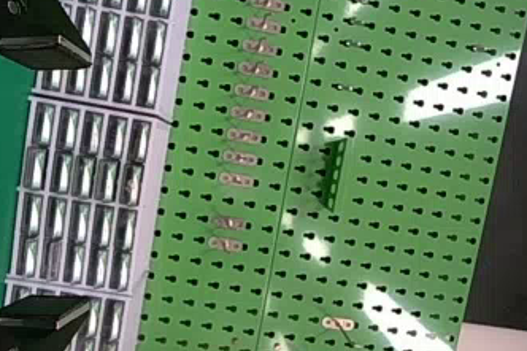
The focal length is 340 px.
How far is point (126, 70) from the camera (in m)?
0.603
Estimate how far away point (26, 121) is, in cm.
59.2
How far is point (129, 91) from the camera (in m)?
0.603
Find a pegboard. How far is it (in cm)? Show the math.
Position in the image: (318, 285)
Edges: (169, 153), (486, 203)
Size in pixels = √((486 − 169)² + (203 − 153)²) = 321 px
Real size ≈ 76.1 cm
Depth = focal length × real size / size in pixels = 340 × 76.1 / 321 = 80.6 cm
